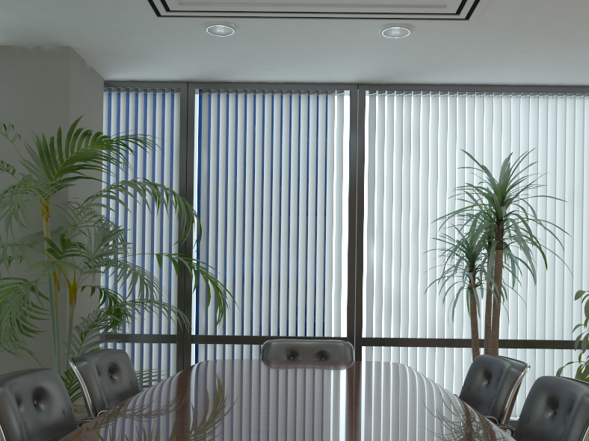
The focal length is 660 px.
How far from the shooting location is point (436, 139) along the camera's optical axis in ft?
19.7

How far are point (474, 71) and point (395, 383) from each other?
3.23m

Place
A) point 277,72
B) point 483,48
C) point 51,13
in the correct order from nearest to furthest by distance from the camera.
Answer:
point 51,13 → point 483,48 → point 277,72

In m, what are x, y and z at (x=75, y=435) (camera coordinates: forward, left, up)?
(2.11, 0.71, -0.70)

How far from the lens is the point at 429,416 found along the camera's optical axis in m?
2.47

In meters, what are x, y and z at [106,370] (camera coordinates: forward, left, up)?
(3.60, 1.04, -0.83)

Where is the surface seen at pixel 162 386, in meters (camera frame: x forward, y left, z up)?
(3.11, 0.63, -0.80)

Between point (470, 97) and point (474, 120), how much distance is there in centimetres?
22

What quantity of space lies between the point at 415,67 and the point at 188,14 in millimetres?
1970

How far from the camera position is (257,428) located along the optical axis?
2221 mm

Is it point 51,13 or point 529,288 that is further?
point 529,288

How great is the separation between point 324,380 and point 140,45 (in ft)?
10.1

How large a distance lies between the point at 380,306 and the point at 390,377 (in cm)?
241

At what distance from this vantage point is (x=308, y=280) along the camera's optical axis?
19.5ft

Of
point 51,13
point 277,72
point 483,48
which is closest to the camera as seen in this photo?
point 51,13

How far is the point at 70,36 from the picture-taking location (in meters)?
5.01

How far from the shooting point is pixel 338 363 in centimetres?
412

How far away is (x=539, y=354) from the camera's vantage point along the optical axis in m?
5.81

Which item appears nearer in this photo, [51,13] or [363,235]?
[51,13]

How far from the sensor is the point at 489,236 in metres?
5.30

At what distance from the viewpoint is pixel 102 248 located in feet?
14.4

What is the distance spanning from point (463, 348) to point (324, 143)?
2.24 m

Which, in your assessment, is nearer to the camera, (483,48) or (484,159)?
(483,48)
